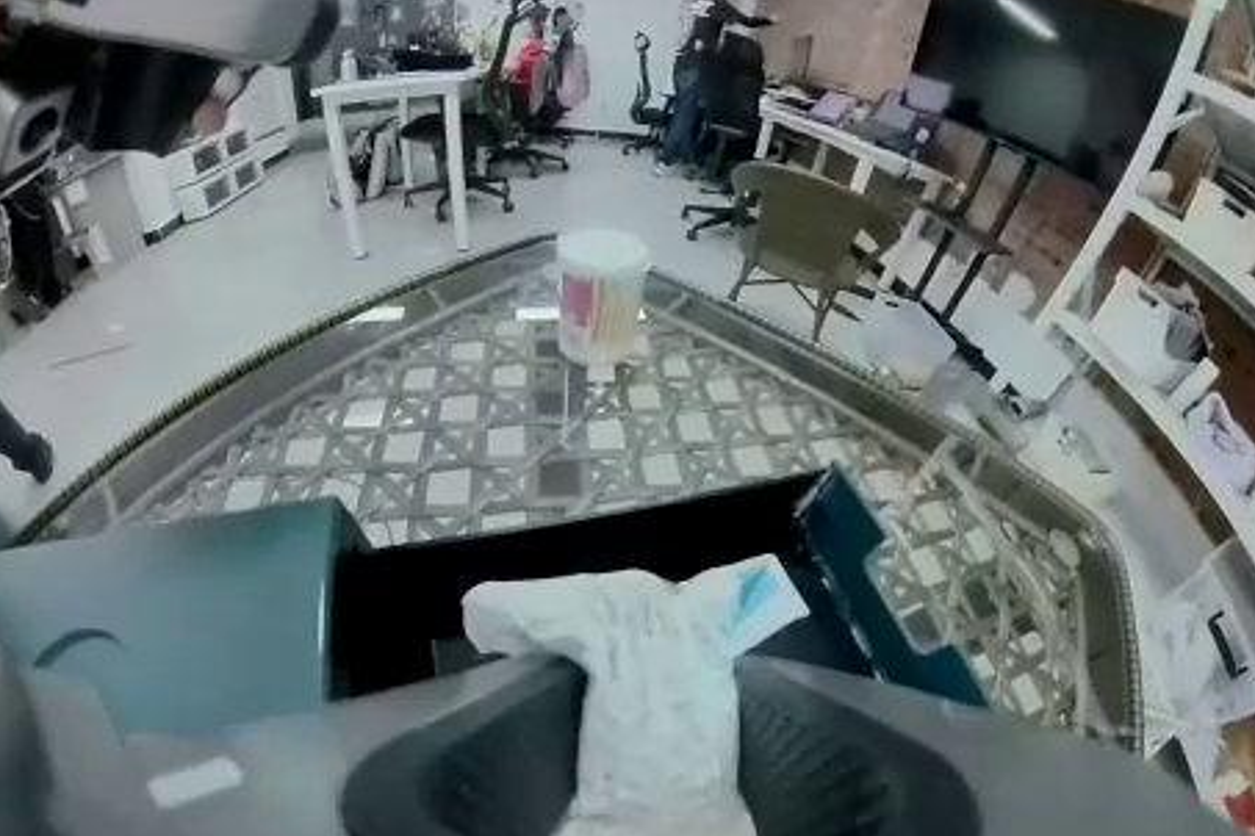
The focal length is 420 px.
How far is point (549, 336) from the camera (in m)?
0.302
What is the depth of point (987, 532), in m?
0.248
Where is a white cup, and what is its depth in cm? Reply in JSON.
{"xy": [597, 300], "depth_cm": 23.2}
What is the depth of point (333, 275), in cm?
151.4
